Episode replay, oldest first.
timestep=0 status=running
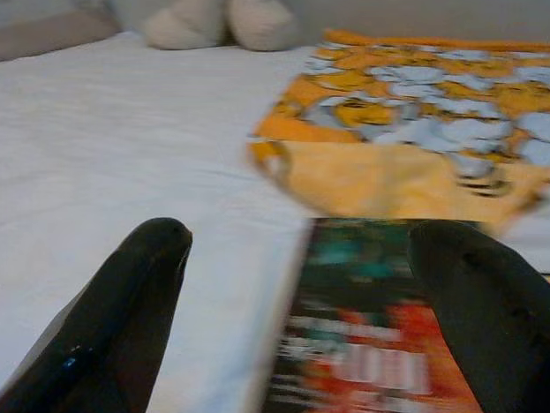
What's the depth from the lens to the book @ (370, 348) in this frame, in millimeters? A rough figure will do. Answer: 211 mm.
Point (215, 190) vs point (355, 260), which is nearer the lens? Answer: Point (355, 260).
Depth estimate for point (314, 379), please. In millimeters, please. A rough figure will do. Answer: 200 mm.
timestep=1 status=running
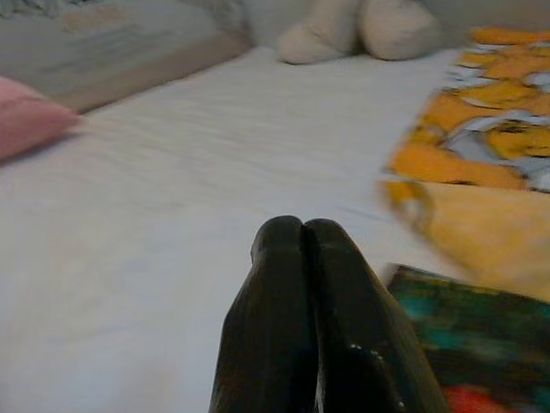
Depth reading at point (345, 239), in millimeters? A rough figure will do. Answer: 85 mm.
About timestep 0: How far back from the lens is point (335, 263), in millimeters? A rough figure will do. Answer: 271 mm.
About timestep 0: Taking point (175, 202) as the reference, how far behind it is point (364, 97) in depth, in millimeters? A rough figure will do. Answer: 256 mm.
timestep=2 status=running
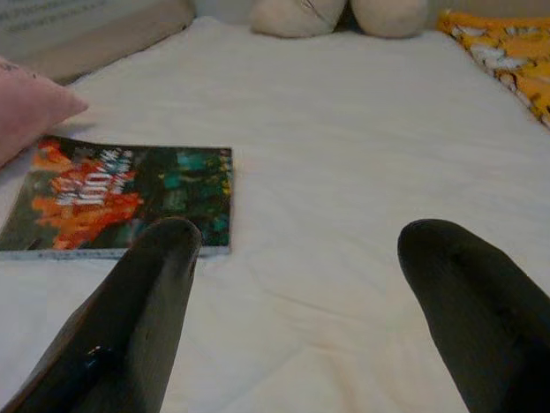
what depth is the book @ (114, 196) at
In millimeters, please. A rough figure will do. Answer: 332 mm.
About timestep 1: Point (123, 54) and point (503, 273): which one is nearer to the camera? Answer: Point (503, 273).
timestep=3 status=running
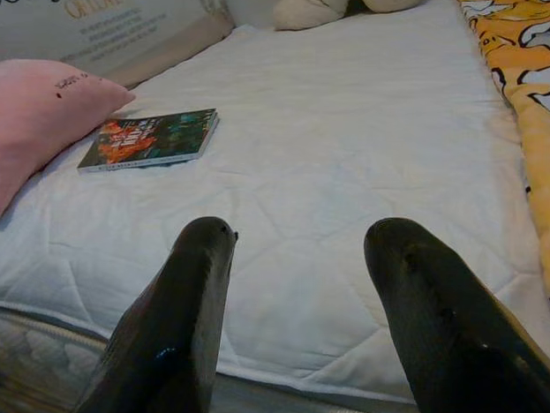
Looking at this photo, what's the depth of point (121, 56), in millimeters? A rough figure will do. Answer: 907 mm.
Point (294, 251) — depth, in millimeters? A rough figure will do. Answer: 338 mm.
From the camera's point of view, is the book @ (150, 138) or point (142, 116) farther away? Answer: Point (142, 116).
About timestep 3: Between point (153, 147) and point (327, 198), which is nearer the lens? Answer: Point (327, 198).
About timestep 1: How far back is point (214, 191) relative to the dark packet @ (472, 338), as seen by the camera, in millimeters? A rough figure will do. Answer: 260 mm.
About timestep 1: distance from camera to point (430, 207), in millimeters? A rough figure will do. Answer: 361 mm.
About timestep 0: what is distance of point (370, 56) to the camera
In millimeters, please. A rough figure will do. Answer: 893 mm.
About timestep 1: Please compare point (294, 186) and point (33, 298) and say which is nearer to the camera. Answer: Point (33, 298).
